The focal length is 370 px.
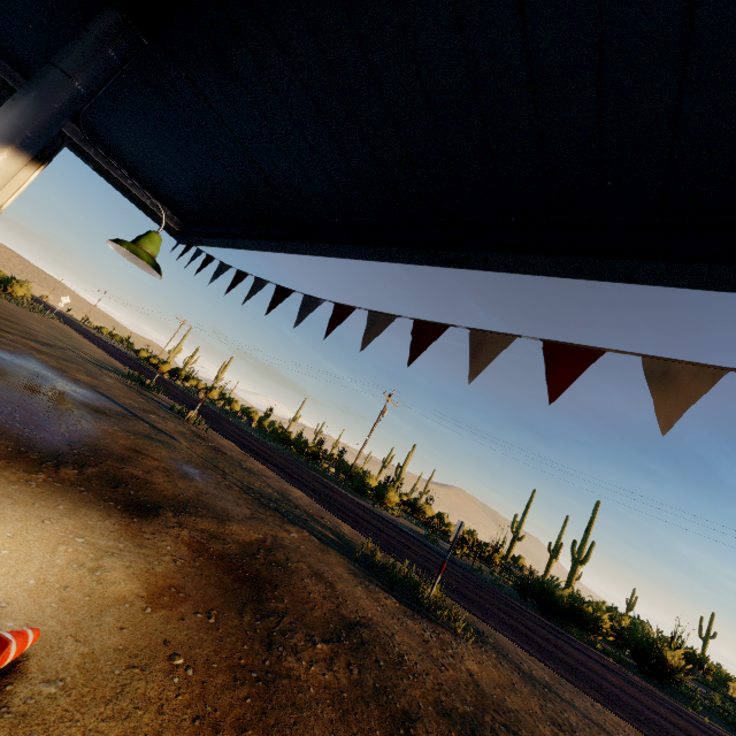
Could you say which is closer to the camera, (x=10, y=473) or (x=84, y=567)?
(x=84, y=567)

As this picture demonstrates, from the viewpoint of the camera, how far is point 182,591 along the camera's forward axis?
12.4 ft

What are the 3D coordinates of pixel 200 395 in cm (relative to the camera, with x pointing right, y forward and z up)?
(-1840, 4047, -297)

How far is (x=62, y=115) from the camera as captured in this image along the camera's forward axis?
2.70 m

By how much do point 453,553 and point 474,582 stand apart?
6.44 m

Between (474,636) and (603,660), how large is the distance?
32.1 feet

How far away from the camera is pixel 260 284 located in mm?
4418

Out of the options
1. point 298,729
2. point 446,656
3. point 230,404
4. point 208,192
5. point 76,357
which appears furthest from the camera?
point 230,404

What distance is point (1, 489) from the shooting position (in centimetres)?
393

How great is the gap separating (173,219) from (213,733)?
714 cm

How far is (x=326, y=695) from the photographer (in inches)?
135

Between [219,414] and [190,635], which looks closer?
[190,635]

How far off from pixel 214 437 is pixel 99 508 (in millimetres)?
10878

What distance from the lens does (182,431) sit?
498 inches

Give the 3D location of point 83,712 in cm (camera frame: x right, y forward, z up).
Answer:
(-167, 216, -202)

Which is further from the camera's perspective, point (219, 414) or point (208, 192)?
point (219, 414)

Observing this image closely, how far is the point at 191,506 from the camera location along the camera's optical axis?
6234 millimetres

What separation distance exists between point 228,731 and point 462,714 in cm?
304

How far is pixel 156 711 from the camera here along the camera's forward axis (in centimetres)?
243

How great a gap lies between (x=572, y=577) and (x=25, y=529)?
1728 inches

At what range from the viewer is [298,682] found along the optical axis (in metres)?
3.39

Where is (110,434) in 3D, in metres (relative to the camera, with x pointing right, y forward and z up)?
(-5.55, 7.95, -1.43)

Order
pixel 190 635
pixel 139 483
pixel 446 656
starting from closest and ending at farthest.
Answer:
pixel 190 635 < pixel 446 656 < pixel 139 483
